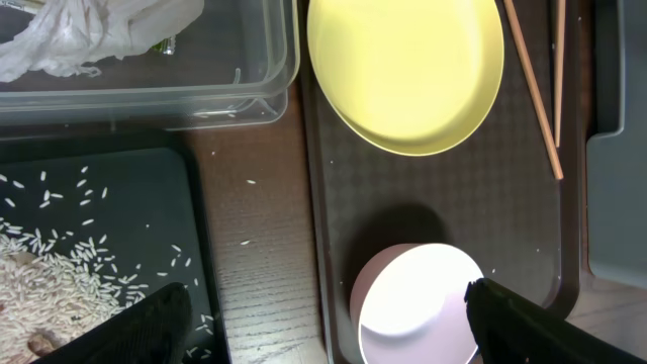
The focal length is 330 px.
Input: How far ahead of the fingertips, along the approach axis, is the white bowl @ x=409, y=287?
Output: About 14.4 centimeters, forward only.
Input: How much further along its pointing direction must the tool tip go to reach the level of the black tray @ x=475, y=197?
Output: 21.3 centimeters more.
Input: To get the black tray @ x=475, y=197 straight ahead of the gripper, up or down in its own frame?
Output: Shift down.
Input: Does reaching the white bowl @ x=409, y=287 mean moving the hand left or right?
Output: It's right for the white bowl @ x=409, y=287.
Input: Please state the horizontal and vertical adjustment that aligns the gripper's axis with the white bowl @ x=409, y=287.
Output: Shift 7.3 centimeters to the right and 13.4 centimeters down.
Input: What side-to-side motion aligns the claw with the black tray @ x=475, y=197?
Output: 14.7 centimeters to the right or so.
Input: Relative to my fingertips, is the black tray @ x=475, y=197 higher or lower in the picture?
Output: The black tray @ x=475, y=197 is higher in the picture.
